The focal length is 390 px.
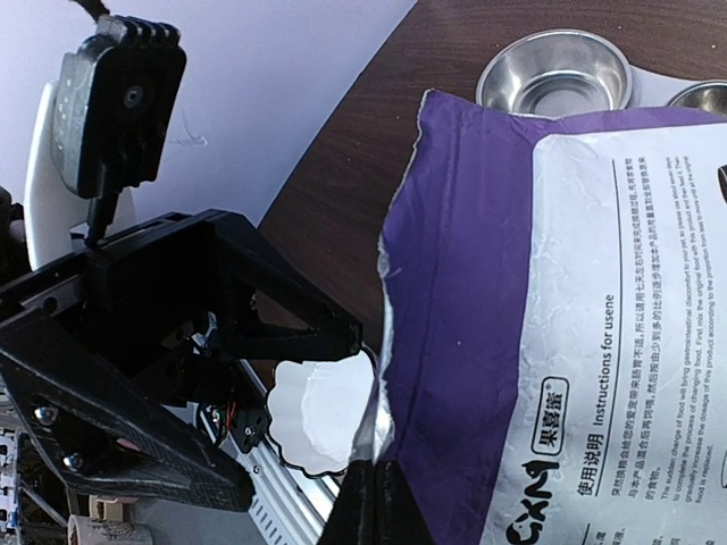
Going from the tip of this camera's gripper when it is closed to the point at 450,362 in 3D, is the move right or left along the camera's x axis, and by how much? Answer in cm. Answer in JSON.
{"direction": "right", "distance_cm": 2.1}

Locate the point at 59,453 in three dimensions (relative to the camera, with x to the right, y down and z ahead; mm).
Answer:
(-96, 57, 83)

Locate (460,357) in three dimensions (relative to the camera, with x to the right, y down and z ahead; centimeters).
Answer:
(2.6, 2.5, 10.7)

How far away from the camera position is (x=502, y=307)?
11.3 cm

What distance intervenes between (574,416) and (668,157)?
0.09m

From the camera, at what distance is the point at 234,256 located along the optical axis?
14.7 centimetres

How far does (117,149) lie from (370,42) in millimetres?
657

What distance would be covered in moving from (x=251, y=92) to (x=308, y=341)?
52.7 centimetres

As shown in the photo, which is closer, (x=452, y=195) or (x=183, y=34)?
(x=452, y=195)

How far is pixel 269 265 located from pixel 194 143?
19.08 inches

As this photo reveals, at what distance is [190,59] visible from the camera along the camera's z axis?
465mm

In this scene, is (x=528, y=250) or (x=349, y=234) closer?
(x=528, y=250)

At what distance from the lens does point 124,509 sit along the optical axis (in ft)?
1.84

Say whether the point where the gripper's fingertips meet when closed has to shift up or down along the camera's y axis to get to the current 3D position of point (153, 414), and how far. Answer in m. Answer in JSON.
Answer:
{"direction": "up", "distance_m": 0.021}

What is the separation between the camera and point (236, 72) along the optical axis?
51.7cm

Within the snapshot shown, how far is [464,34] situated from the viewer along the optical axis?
1.512ft

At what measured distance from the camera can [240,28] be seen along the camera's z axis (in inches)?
19.18

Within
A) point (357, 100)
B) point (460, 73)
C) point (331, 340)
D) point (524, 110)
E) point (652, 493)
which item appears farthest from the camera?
point (357, 100)

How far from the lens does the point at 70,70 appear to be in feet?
0.24

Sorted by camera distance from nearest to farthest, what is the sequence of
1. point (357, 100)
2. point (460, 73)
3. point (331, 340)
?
point (331, 340) → point (460, 73) → point (357, 100)

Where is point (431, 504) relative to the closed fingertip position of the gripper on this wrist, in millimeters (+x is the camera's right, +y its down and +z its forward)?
(16, 11, 2)

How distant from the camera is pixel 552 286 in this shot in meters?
0.11

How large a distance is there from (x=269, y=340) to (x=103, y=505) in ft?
2.34

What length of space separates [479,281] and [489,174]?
0.04 m

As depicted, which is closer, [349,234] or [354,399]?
[354,399]

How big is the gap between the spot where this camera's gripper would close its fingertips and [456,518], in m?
0.03

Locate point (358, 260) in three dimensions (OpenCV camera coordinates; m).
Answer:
(-0.012, -0.011, 0.421)
